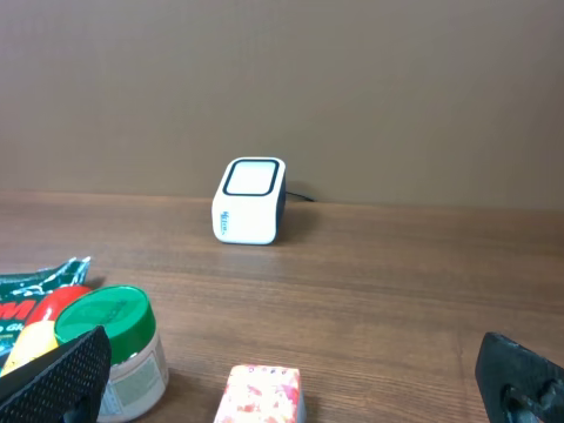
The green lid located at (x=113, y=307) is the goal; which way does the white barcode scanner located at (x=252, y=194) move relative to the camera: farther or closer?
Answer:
closer
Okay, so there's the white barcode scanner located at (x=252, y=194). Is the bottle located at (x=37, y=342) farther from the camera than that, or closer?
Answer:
closer
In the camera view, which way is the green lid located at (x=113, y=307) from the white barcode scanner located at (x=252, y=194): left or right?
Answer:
left
